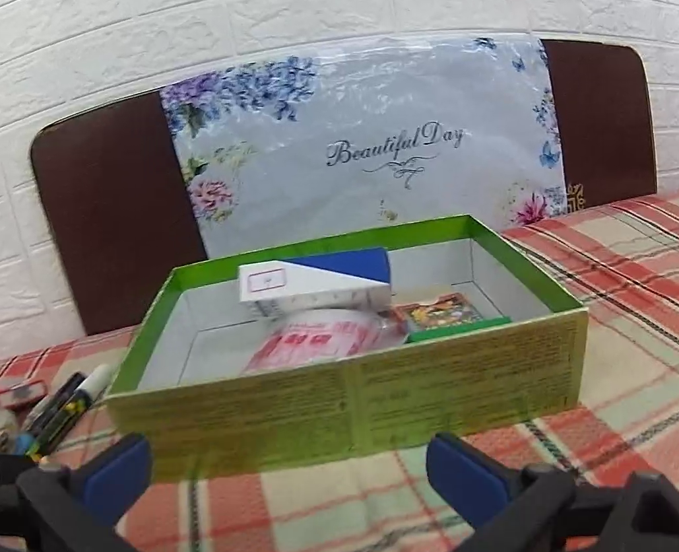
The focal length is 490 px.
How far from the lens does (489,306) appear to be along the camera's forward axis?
40.2 cm

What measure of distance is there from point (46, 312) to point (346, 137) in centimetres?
40.8

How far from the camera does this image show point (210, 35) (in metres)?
0.48

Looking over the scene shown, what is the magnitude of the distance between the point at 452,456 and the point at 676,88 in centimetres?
85.3

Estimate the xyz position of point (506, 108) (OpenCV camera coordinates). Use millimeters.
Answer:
(209, -210, 564)

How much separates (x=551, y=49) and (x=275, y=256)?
0.47 metres

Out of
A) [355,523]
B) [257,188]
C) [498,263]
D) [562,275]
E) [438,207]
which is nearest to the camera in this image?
[355,523]

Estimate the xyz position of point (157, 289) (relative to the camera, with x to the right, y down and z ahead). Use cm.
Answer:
(-20.2, 1.3, 52.2)

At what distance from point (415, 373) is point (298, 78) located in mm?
371

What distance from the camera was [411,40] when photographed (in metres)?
0.53

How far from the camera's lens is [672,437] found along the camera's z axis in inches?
8.71

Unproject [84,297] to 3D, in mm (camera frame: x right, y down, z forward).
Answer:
(-291, 20, 509)

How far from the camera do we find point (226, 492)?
0.25 m

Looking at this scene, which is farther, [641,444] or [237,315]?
[237,315]

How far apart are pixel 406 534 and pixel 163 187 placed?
16.57 inches

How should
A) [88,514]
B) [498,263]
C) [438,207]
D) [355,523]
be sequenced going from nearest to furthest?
[88,514]
[355,523]
[498,263]
[438,207]

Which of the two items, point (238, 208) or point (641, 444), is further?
point (238, 208)

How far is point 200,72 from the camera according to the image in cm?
49.2

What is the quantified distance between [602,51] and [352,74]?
38.3 centimetres

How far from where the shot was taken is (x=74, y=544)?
0.184 feet

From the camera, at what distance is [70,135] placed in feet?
1.51

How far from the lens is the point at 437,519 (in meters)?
0.21

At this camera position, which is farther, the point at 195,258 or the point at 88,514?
the point at 195,258
